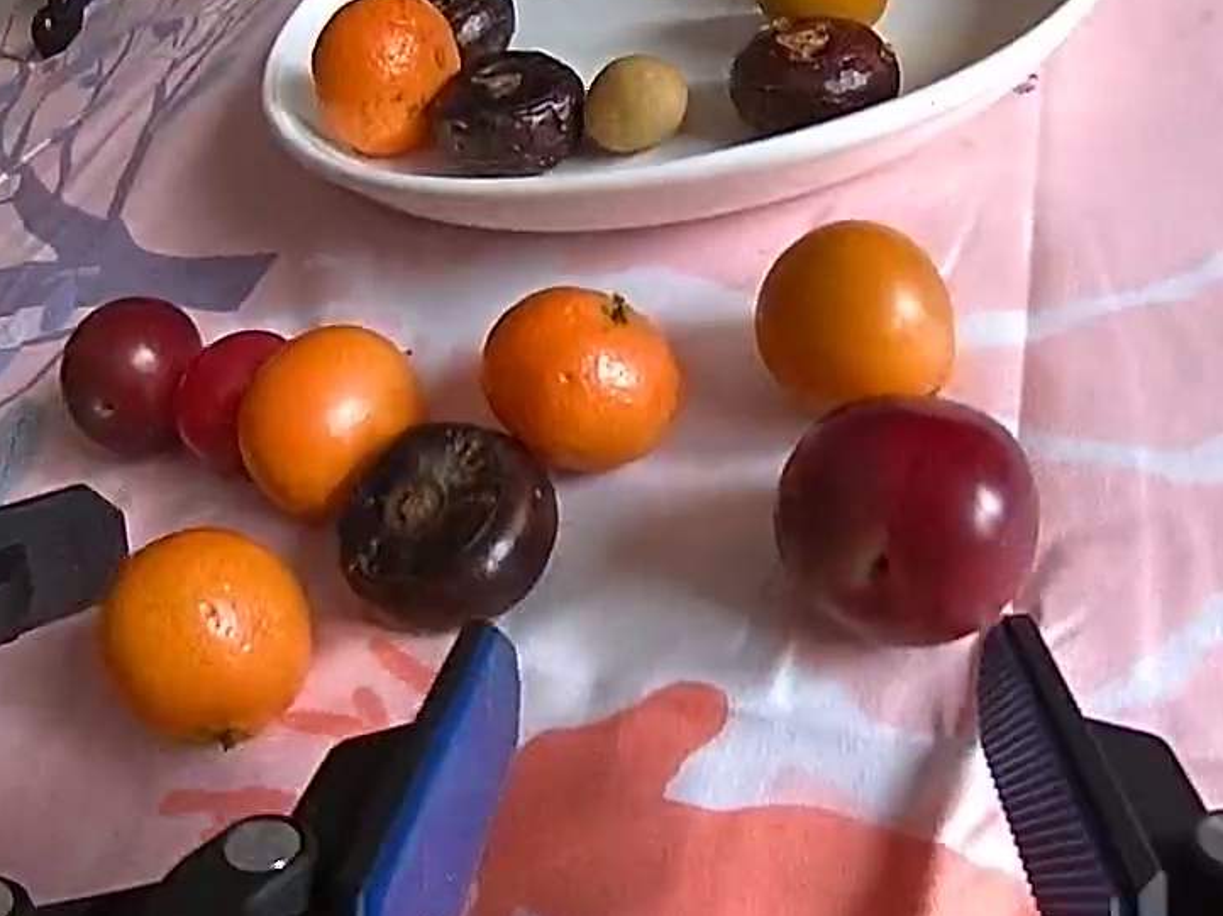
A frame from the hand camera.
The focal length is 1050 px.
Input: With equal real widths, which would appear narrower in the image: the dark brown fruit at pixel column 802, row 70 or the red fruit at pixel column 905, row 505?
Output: The dark brown fruit.
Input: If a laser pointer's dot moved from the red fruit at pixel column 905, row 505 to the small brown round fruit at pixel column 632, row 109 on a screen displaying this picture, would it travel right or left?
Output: Left.
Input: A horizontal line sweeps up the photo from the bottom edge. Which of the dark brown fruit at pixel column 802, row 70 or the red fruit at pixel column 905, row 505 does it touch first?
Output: The red fruit.
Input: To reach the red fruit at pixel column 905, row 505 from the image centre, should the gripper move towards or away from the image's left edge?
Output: Away from.
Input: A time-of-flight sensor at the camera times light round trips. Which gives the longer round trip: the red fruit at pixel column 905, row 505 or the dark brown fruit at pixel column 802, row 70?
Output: The dark brown fruit.
